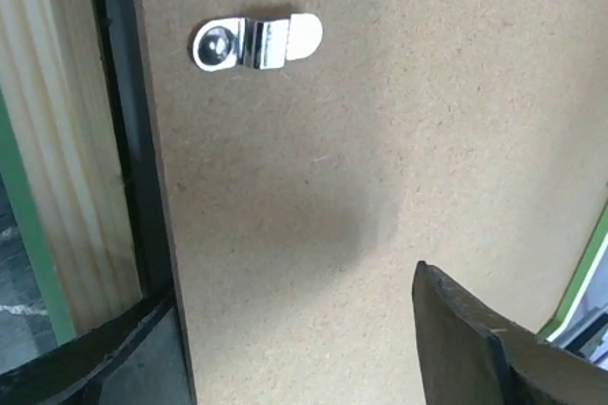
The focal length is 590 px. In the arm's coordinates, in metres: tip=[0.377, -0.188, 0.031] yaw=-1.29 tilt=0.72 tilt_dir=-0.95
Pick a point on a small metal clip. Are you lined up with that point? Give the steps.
Small metal clip: at (235, 40)
Where the gripper would land if it went straight down: (299, 270)
Offset right in the picture ≈ -0.014 m
Offset up in the picture ≈ 0.066 m
Picture right, in the arm's axes = (cos(yaw), sin(yaw)) = (cos(-1.29), sin(-1.29)) = (0.277, -0.961)
Picture up, in the arm's axes = (-sin(yaw), cos(yaw)) = (0.961, 0.277)
Move = offset right · picture right + offset up · picture up = -0.014 · (0.277, -0.961) + 0.066 · (0.961, 0.277) = (0.060, 0.032) m
New position = tip + move = (0.377, -0.188) + (0.060, 0.032) = (0.437, -0.156) m
Length of the move = √(0.060² + 0.032²) = 0.068 m
Lined up (within 0.02 m)? 0.068 ≥ 0.02, so no
